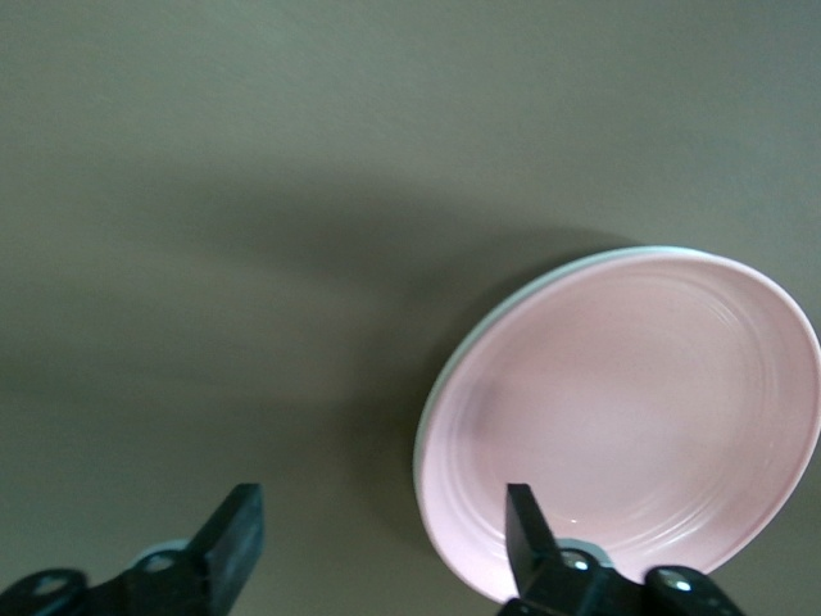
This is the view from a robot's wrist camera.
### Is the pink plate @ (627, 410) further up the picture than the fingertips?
yes

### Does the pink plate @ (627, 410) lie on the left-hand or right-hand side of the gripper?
right

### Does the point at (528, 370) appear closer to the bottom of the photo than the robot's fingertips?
no

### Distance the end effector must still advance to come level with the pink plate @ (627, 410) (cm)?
8.7 cm

